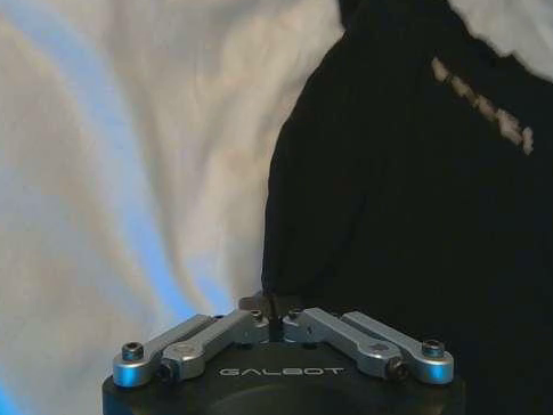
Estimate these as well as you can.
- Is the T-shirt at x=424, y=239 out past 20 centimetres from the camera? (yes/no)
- Yes.
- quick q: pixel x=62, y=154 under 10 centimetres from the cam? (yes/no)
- No.
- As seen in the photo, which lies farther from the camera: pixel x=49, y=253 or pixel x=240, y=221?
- That's pixel x=240, y=221.
